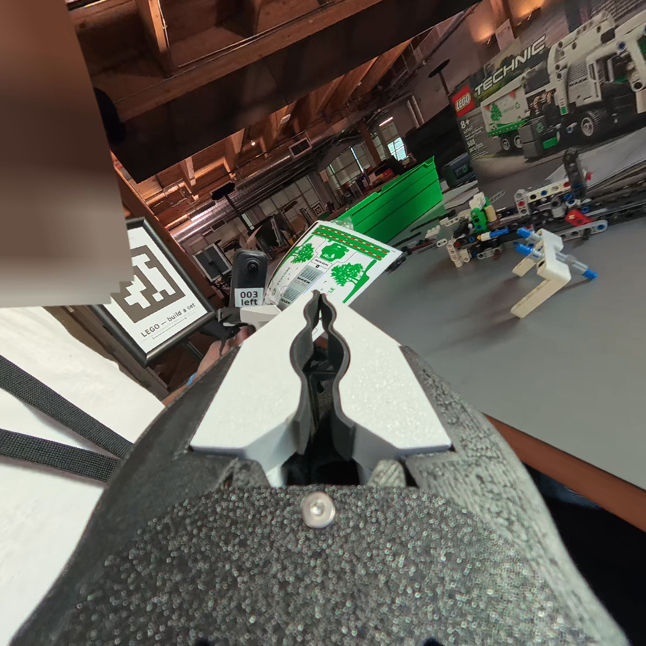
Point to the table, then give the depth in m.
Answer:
(489,367), 0.178 m

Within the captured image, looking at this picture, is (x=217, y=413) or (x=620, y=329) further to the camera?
(x=620, y=329)

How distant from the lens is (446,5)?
4634 mm

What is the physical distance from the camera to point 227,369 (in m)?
0.086

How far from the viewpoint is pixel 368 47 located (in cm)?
428.4

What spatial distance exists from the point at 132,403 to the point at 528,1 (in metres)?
8.098

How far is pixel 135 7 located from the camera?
2665 millimetres

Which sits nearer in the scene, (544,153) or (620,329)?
(620,329)

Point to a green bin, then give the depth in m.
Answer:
[395,206], 0.630 m

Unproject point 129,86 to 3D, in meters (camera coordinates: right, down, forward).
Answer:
(-2.259, -2.748, 3.156)

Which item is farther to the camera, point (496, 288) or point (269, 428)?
point (496, 288)

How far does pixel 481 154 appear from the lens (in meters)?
0.557

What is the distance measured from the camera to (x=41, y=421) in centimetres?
18.8

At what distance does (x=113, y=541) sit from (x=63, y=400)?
0.713 feet

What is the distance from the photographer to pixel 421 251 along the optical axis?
449mm

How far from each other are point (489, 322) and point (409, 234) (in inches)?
17.03

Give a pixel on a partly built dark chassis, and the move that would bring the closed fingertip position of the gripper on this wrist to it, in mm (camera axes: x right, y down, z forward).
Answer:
(489,232), offset (172, -78, 126)

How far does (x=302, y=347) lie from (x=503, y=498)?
0.228 ft

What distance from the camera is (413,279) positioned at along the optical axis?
371 millimetres

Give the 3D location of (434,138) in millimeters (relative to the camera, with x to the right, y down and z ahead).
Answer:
(650, -1070, 1574)

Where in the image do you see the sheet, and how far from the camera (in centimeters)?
[332, 265], 25.3 centimeters
